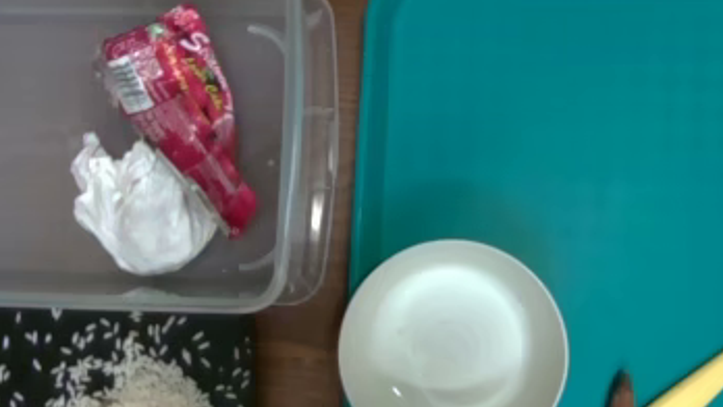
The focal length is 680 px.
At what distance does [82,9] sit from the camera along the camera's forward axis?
43.2 centimetres

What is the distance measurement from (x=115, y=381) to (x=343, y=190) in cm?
18.3

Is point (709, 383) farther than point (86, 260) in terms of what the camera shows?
No

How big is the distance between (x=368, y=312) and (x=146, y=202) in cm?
13.8

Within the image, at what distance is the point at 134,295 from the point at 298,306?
0.351 feet

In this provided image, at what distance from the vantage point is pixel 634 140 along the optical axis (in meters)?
0.395

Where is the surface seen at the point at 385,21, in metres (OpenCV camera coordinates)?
(0.015, -0.107, 0.413)

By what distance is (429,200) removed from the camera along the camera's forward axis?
405 millimetres

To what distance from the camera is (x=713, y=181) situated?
0.387 metres

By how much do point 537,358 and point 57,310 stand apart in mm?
293

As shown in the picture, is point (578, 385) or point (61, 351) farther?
point (61, 351)

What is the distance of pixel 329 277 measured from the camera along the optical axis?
407mm

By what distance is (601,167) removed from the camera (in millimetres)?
395

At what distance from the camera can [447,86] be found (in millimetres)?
410

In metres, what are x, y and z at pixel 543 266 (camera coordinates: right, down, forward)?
(0.108, 0.038, 0.393)

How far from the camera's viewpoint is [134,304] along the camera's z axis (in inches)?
12.13

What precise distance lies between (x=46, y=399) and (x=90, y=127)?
170 millimetres

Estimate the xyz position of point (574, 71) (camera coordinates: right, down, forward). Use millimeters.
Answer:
(126, -77, 402)

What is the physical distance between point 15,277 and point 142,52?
16.0cm

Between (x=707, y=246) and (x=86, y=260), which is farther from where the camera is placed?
(x=86, y=260)

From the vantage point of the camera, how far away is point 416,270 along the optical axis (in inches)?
14.85
